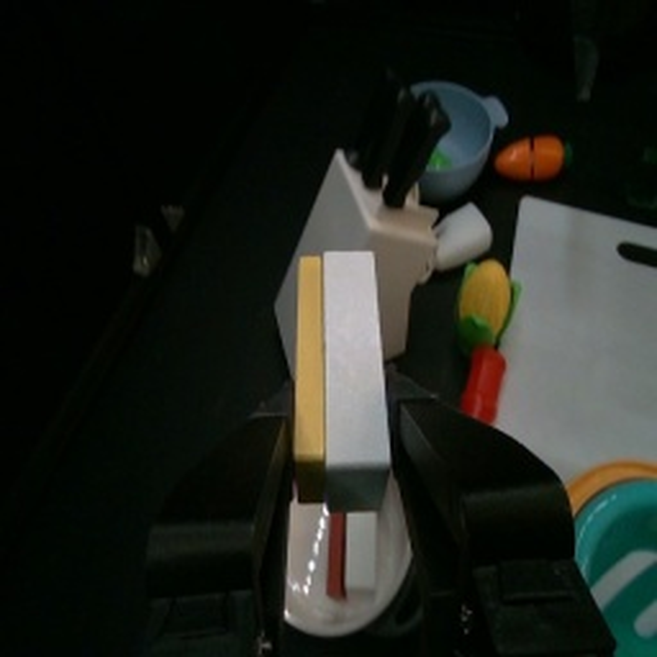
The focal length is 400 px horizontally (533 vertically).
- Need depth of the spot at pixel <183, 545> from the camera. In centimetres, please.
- Roughly 7.0 centimetres.
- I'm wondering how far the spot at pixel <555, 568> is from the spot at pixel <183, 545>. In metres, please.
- Roughly 0.066 metres.
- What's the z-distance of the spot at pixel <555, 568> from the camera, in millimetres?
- Roughly 71 millimetres.
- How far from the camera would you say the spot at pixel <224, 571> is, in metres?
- Roughly 0.069 metres.
